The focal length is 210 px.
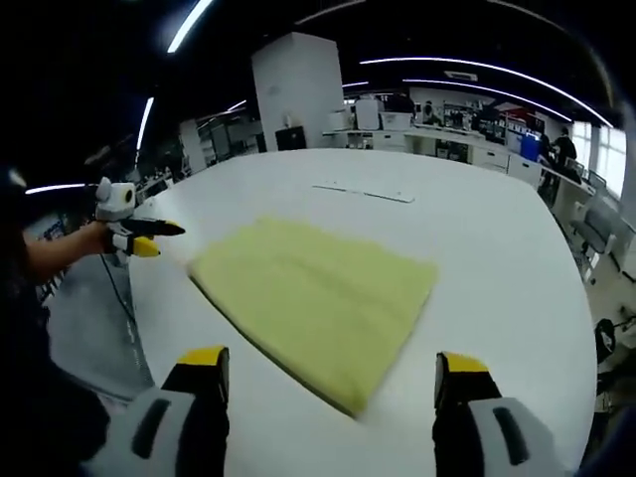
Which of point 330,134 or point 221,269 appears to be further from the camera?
point 330,134

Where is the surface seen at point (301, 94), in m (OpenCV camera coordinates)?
(-0.379, -2.290, 2.337)

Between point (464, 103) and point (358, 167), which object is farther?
point (464, 103)

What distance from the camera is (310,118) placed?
2.548m

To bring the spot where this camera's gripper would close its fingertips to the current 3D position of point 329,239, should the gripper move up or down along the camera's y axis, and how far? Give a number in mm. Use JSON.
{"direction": "up", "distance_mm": 81}

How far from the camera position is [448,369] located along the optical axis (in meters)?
0.079

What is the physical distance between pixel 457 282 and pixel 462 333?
0.084 metres

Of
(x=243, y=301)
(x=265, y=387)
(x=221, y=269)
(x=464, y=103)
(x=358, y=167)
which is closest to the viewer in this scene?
(x=265, y=387)

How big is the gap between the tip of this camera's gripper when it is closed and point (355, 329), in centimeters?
9.1

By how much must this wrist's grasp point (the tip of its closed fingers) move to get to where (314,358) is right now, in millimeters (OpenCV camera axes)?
(-25, 48, 66)

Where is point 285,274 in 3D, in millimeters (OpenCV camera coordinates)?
(-61, 28, 297)

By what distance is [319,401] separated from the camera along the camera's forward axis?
6.17 inches

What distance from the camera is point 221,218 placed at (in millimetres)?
525

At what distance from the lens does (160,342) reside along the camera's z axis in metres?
0.218

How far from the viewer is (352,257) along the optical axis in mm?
303

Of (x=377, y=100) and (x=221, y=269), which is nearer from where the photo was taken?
(x=221, y=269)

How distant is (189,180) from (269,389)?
1.652 metres

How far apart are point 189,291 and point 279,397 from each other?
0.801ft

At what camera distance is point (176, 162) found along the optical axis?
13.214 feet

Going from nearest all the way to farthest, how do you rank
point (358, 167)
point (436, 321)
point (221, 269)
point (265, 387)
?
1. point (265, 387)
2. point (436, 321)
3. point (221, 269)
4. point (358, 167)

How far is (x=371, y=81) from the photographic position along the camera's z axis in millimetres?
4269

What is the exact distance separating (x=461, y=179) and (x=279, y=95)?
3.036 m

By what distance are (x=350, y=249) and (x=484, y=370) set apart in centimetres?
26.3

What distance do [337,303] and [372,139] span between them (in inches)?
94.37

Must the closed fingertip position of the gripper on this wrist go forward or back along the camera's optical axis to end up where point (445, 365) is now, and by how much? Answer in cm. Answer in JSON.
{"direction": "back", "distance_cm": 4.5}

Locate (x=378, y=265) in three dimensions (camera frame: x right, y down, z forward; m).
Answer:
(0.068, 0.015, 0.282)

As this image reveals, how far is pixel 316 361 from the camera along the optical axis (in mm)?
191
